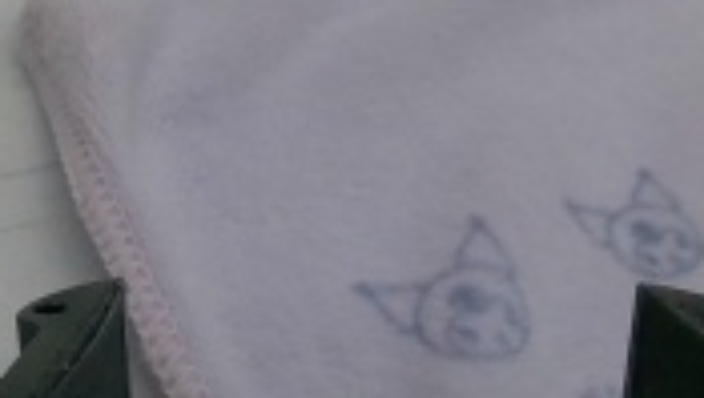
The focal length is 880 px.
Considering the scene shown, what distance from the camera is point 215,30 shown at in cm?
17.3

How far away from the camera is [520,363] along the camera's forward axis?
0.480 ft

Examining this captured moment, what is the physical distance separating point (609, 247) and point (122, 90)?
97 mm

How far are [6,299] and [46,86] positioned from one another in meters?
0.04

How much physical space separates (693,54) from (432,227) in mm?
112

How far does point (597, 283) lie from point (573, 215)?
0.02m

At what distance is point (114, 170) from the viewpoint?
0.455 ft

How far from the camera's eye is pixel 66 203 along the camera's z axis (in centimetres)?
13.9

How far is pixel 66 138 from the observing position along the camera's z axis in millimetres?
145

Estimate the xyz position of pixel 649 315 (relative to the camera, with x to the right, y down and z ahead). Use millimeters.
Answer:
(33, 13, 98)

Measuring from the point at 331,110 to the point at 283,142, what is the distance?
15 mm

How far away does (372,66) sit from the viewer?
0.18m

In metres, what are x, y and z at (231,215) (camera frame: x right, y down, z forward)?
(-0.020, 0.003, 0.144)

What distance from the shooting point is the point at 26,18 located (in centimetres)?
16.2

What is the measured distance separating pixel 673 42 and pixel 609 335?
10.7cm

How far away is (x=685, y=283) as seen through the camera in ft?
0.57

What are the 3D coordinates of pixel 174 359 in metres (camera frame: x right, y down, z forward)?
(-0.023, 0.021, 0.109)

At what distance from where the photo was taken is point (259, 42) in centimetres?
17.6
